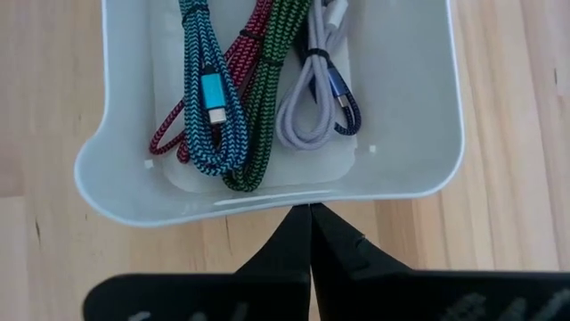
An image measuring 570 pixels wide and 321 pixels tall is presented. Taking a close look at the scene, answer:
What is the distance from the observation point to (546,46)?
0.23 meters

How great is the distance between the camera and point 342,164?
188 millimetres

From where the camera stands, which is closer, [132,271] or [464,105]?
[132,271]

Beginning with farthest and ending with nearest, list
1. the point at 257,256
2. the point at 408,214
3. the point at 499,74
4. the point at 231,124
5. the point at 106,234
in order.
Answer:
the point at 499,74
the point at 408,214
the point at 106,234
the point at 231,124
the point at 257,256

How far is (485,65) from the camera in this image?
0.22 m

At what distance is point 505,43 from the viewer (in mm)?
221

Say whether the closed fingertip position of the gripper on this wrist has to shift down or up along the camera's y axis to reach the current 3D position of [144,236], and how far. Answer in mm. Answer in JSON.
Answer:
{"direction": "down", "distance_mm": 23}

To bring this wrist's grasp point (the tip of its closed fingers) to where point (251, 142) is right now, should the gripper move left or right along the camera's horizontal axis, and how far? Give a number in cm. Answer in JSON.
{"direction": "left", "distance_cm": 2.7}

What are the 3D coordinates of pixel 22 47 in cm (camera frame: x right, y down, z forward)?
(-14.4, -6.4, 15.8)

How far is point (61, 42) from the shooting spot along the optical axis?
0.532 ft

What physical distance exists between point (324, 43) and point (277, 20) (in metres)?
0.03

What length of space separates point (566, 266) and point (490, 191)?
0.289ft

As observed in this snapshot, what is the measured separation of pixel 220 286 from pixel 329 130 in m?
0.13

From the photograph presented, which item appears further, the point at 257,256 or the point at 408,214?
the point at 408,214

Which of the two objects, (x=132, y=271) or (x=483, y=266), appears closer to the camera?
(x=132, y=271)

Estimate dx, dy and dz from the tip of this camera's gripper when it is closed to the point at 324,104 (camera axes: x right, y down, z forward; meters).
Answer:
(0.012, -0.050, 0.049)

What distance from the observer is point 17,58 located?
0.16 metres

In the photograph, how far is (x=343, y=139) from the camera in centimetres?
19.0

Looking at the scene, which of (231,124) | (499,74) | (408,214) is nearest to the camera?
(231,124)

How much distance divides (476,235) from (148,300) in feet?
0.77

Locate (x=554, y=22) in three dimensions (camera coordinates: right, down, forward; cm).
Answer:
(21.9, -11.3, 23.1)

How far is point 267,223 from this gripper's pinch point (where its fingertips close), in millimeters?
73

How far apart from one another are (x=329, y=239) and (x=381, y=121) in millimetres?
116

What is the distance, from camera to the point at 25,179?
15.4cm

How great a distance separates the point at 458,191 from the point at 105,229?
0.23m

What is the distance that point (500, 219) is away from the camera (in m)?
0.21

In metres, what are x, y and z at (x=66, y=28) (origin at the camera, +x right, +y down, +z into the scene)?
(-0.124, -0.077, 0.163)
